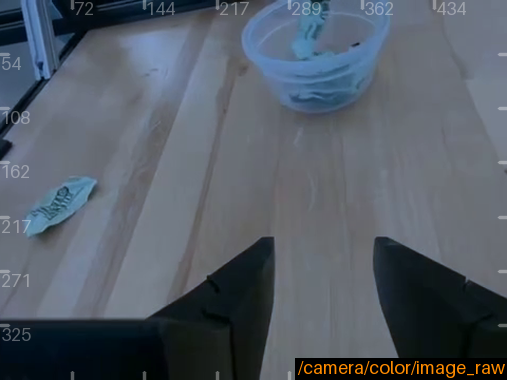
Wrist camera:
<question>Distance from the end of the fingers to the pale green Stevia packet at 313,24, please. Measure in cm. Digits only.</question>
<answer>20.6</answer>
